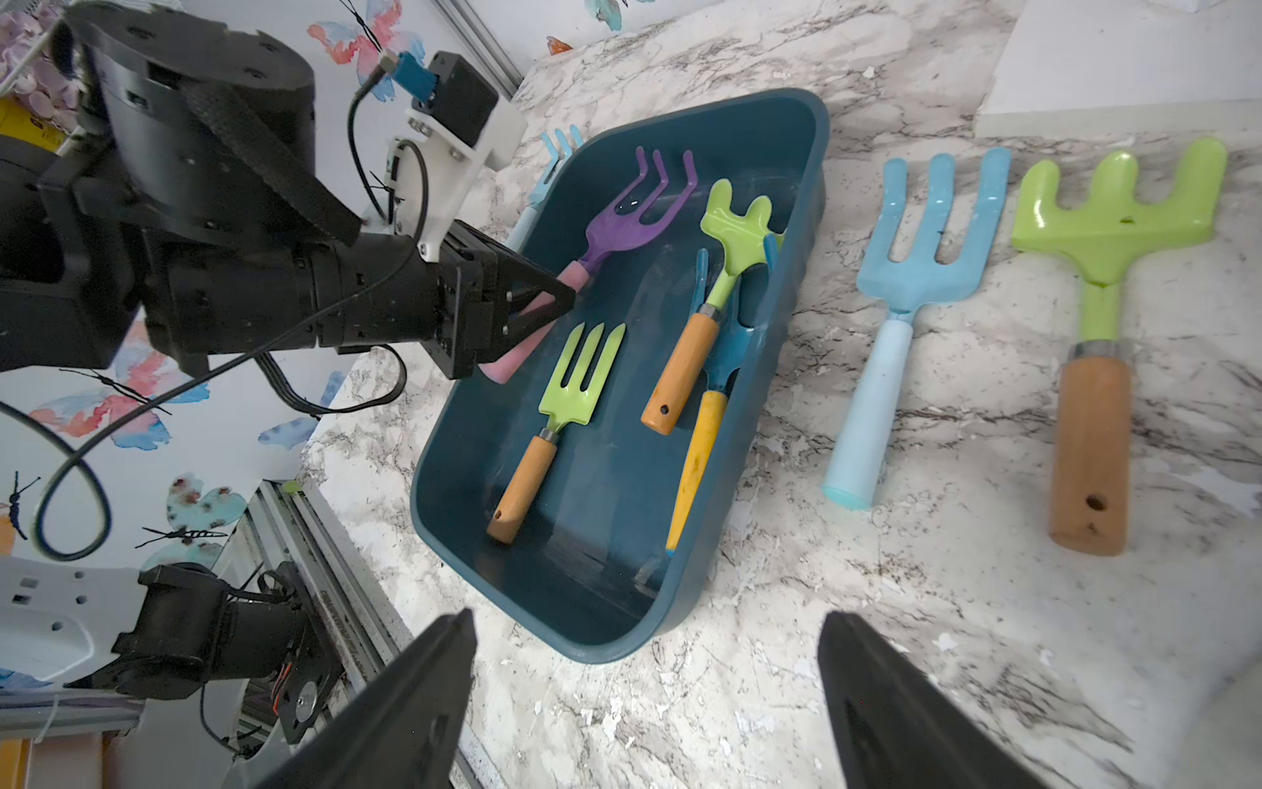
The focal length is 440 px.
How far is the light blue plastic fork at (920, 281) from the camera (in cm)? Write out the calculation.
Physical span: about 20.3 cm
Opposite edges: (865, 508), (951, 156)
Span in the image = sqrt((951 - 865)^2 + (508 - 156)^2) = 362 px
Depth = focal length * physical span / span in the image = 440 * 20.3 / 362 = 24.7 cm
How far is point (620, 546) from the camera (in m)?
0.304
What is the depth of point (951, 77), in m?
0.313
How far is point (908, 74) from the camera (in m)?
0.333
